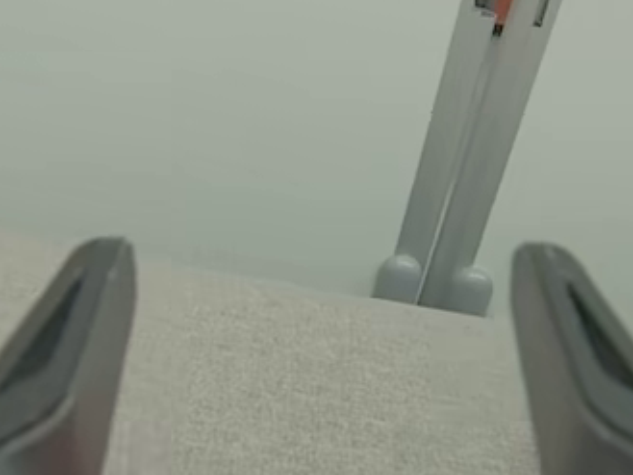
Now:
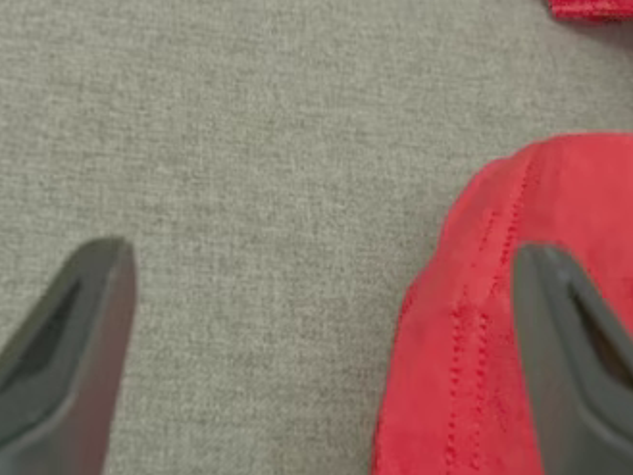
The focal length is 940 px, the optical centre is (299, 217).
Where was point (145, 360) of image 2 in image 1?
out of view
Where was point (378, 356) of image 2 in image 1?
out of view
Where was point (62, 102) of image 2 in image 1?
out of view
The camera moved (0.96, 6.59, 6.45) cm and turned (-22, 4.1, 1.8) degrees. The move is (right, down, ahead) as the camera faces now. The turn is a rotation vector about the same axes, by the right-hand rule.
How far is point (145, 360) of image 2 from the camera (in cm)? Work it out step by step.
In image 1: out of view, so can't triangulate
Estimated depth: about 19.6 cm
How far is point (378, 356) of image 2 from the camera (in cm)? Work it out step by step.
In image 1: out of view, so can't triangulate
Estimated depth: about 20.8 cm
